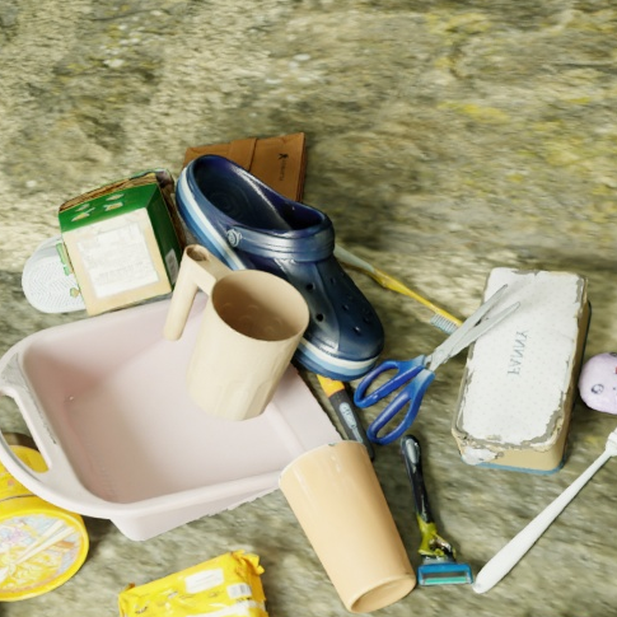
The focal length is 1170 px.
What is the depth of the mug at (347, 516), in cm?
93.6
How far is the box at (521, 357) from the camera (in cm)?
96.0
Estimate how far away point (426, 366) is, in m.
0.972
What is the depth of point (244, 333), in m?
0.945
